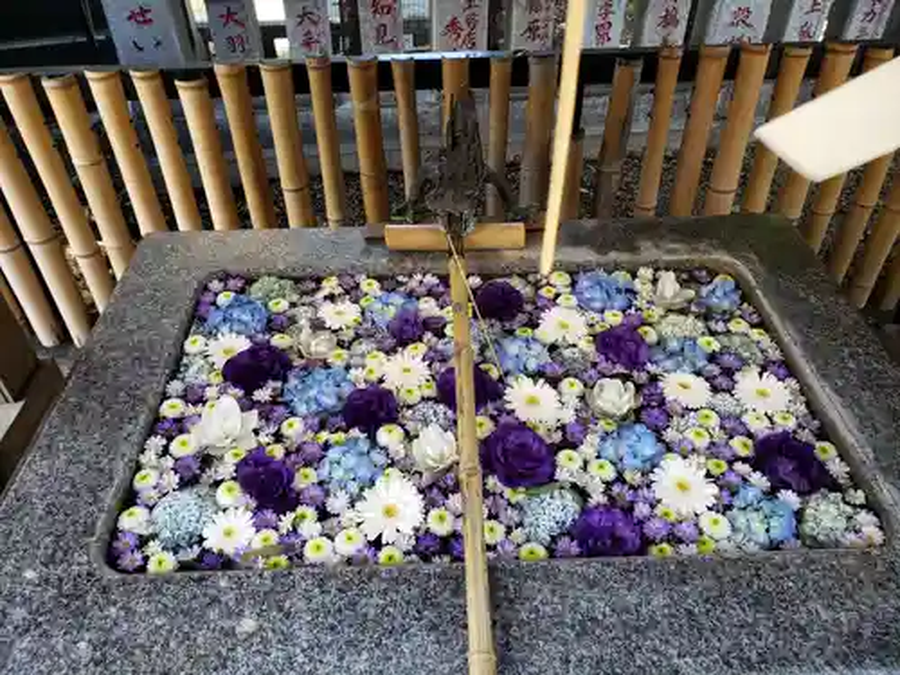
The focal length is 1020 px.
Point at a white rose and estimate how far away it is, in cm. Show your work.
Location: (434, 452)
Edges: (429, 483), (438, 427)
Apparent size = √((438 − 429)² + (483 − 427)²) = 57 px
Physical size ≈ 5.8 cm
Distance from the camera = focal length × physical size / apparent size = 1020 × 5.8 / 57 = 103.8 cm
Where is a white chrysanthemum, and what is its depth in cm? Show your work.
Location: (389, 508)
Edges: (368, 537), (409, 481)
Apparent size = √((409 − 368)² + (537 − 481)²) = 69 px
Physical size ≈ 6.9 cm
Distance from the camera = focal length × physical size / apparent size = 1020 × 6.9 / 69 = 102.0 cm
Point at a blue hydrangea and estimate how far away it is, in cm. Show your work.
Location: (632, 449)
Edges: (600, 443), (665, 450)
Apparent size = √((665 − 600)² + (450 − 443)²) = 65 px
Physical size ≈ 6.8 cm
Distance from the camera = focal length × physical size / apparent size = 1020 × 6.8 / 65 = 106.7 cm
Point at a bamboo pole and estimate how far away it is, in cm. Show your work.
Location: (837, 182)
Edges: (818, 251), (884, 49)
Apparent size = √((884 − 818)² + (251 − 49)²) = 213 px
Physical size ≈ 36.9 cm
Distance from the camera = focal length × physical size / apparent size = 1020 × 36.9 / 213 = 176.7 cm
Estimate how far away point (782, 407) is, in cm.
111.4
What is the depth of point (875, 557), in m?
0.956
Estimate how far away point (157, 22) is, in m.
2.280
